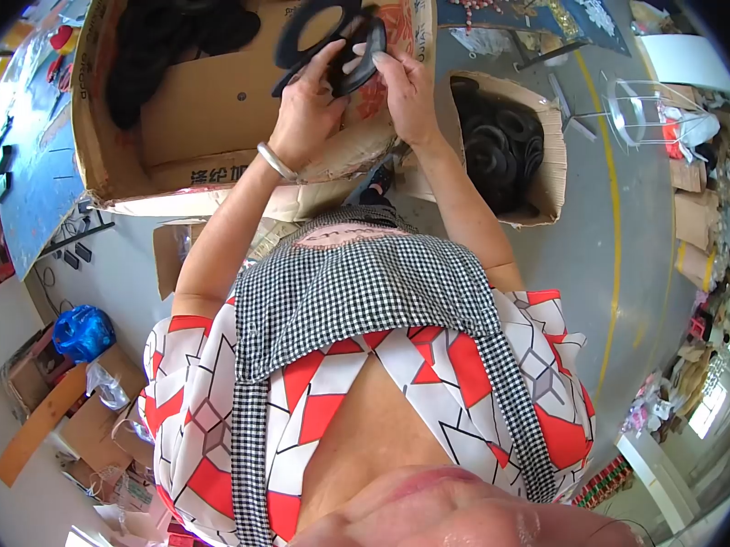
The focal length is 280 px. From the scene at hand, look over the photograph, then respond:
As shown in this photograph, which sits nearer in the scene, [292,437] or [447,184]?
[292,437]

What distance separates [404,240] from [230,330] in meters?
0.16

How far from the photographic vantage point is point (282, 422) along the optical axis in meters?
0.15

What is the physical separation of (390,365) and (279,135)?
0.803ft

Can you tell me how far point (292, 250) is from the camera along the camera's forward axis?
0.799ft

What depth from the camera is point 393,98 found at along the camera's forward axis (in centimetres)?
23.3

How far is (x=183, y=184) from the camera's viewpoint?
479 mm

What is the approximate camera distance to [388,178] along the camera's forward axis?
120.2 centimetres

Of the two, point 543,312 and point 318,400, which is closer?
point 318,400

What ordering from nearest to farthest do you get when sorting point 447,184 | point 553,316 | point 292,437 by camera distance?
point 292,437
point 553,316
point 447,184

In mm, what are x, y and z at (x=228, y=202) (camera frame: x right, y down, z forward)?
(-148, -80, 278)

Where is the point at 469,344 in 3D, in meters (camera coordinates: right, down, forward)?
(0.073, 0.049, 0.183)

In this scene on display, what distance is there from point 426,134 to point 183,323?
0.30 meters

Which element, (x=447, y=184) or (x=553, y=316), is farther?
(x=447, y=184)

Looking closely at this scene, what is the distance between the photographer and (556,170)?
2.161ft

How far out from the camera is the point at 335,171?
15.13 inches

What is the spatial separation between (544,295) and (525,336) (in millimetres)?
108

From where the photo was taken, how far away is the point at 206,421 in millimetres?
145

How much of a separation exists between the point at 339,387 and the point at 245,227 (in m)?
0.21

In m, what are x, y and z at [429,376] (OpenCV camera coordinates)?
(0.043, 0.068, 0.176)

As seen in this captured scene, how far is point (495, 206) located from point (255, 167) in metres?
0.71

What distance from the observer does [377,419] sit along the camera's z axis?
16.2 cm

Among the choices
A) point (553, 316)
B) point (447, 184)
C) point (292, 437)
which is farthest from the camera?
point (447, 184)
